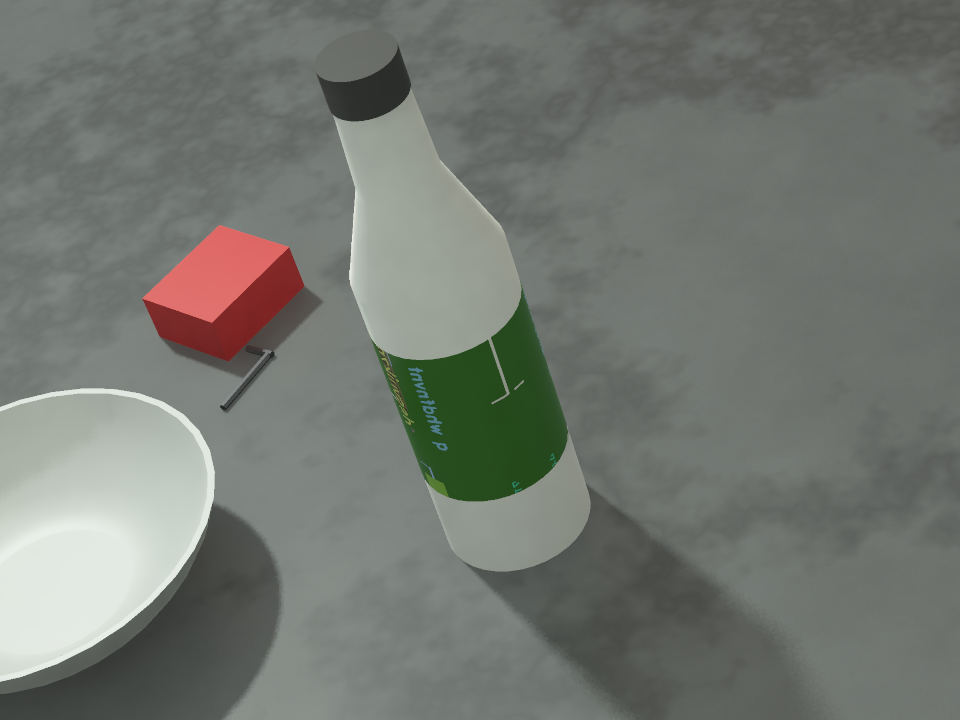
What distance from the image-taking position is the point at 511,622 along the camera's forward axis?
968 mm

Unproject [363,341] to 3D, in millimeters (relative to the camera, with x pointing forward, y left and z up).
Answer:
(1119, 52, 8)

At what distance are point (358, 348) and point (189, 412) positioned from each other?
0.263ft

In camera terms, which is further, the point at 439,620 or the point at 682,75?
the point at 682,75

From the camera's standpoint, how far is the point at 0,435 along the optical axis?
108.3cm

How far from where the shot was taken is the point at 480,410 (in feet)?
3.06

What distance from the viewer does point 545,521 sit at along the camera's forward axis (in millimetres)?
976

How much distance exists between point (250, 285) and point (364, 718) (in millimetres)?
255

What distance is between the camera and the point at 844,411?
1007 mm

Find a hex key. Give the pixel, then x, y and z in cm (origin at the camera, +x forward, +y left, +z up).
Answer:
[250,374], at (111.7, 10.2, -0.6)

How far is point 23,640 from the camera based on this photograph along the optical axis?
102.5 centimetres

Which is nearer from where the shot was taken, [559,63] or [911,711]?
[911,711]

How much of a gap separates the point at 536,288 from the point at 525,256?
0.03 meters

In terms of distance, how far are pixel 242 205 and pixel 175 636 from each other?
11.08 inches

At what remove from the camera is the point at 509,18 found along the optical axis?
128.2cm

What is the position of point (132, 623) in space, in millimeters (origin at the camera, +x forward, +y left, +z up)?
(967, 134, -102)

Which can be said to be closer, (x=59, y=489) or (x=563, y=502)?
(x=563, y=502)

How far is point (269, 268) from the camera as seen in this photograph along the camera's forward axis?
1.14 m
